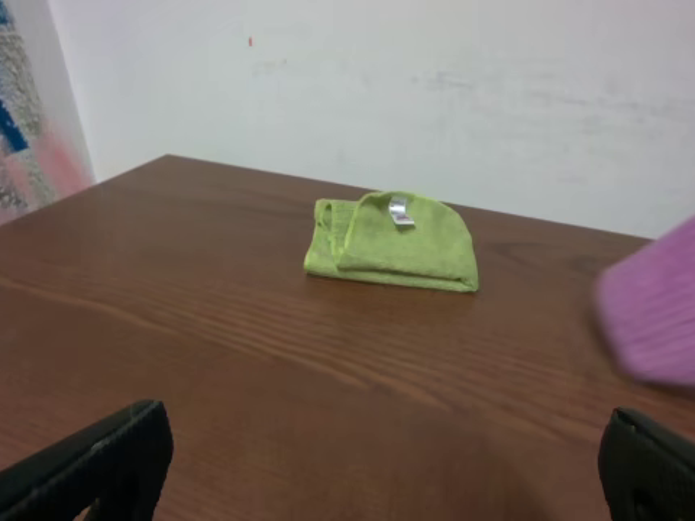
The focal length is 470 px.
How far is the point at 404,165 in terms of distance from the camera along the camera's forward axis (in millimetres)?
663

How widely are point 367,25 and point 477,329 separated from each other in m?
0.423

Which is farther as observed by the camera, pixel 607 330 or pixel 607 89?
pixel 607 89

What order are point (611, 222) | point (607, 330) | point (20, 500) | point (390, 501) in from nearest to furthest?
point (20, 500), point (390, 501), point (607, 330), point (611, 222)

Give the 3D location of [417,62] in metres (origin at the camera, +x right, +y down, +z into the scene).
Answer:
(0.091, -0.253, 0.596)

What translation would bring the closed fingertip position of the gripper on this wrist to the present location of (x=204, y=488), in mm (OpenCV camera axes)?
(-87, 96, 178)

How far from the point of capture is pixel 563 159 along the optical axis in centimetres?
57.8

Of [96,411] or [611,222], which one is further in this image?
[611,222]

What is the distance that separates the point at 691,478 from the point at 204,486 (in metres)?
0.266

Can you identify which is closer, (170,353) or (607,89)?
(170,353)

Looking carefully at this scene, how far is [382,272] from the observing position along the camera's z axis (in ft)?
1.478

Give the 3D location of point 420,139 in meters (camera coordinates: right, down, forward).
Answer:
(0.101, -0.165, 0.638)

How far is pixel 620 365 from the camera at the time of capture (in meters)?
0.359

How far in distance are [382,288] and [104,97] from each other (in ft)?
2.105

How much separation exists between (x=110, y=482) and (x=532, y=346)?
0.355 metres

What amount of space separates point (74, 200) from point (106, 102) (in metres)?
0.285

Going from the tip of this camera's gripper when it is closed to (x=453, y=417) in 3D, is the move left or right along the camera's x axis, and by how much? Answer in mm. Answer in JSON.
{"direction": "right", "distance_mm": 66}

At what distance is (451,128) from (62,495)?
0.612 m

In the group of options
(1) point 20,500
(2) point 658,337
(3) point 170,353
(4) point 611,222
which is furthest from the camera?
(4) point 611,222

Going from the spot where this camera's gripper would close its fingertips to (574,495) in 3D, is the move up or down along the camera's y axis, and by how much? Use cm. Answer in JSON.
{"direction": "down", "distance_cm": 10.5}

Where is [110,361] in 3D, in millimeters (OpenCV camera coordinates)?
(-175, 75, 362)

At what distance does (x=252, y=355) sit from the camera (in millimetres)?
369

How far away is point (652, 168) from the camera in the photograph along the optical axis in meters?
0.543

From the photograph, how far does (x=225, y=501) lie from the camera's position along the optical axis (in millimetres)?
266

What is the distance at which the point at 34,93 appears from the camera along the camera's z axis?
0.792 metres

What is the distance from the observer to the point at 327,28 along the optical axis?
0.620 metres

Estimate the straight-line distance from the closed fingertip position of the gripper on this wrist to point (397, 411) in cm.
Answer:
23.7
